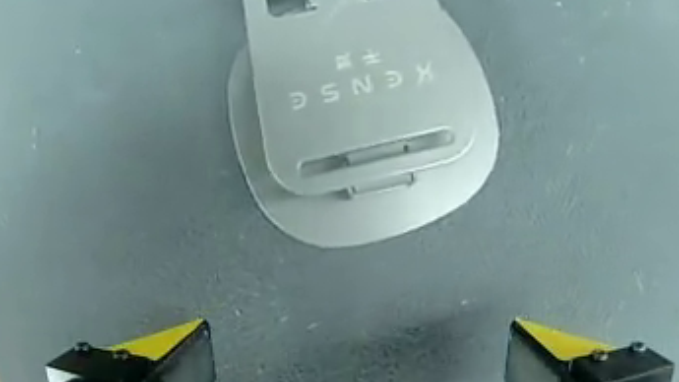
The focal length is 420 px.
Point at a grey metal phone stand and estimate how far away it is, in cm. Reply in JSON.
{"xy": [351, 105], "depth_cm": 11.3}
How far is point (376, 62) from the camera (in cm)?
11.5
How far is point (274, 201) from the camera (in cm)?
13.1
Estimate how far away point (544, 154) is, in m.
0.133
